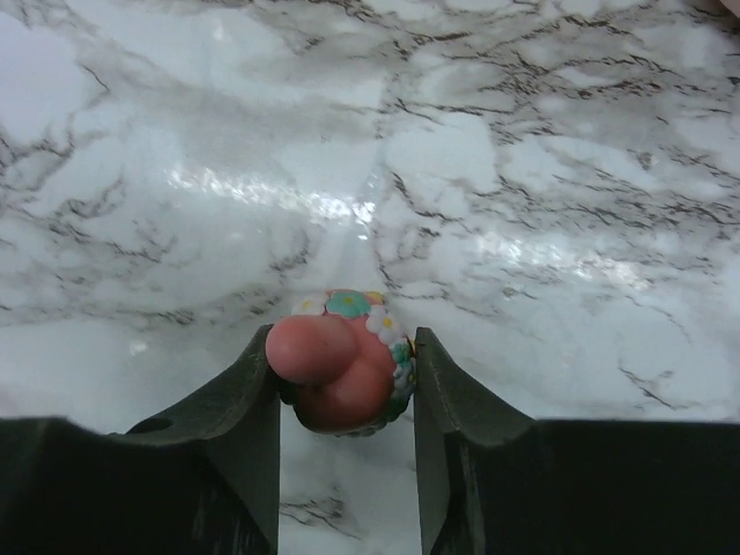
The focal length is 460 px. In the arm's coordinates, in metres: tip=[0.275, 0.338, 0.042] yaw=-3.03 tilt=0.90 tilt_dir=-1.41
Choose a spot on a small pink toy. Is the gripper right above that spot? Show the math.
Small pink toy: pixel (342, 352)
Going straight down, the gripper lands at: (361, 333)
Gap right in the picture ≈ 0.002 m
Gap up in the picture ≈ 0.001 m
Picture right, in the arm's axes = (cos(yaw), sin(yaw)) = (cos(-3.03), sin(-3.03)) = (-0.994, -0.111)
Picture up, in the arm's axes = (-sin(yaw), cos(yaw)) = (0.111, -0.994)
Move = gap right × picture right + gap up × picture up = 0.002 × (-0.994, -0.111) + 0.001 × (0.111, -0.994) = (-0.002, -0.001) m
Goal = tip + move = (0.275, 0.338) + (-0.002, -0.001) = (0.273, 0.337) m
Length of the move = √((-0.002)² + (-0.001)²) = 0.002 m
Lined up (within 0.02 m)? 0.002 < 0.02, so yes
